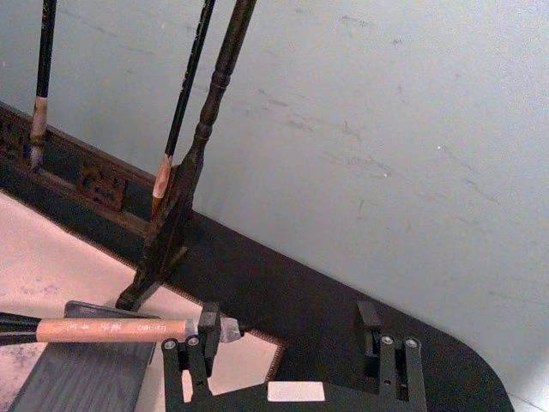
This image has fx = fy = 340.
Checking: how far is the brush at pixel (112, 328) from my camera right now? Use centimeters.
About 19.4 cm from the camera.
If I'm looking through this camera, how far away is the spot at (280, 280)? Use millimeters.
It's about 402 mm away.
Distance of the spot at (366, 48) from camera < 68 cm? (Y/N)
Y.
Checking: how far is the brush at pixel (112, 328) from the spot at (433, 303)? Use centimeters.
Best guess: 38.4 cm.
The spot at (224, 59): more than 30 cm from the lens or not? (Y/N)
N.
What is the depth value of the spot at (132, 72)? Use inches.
Roughly 17.0 in from the viewpoint.
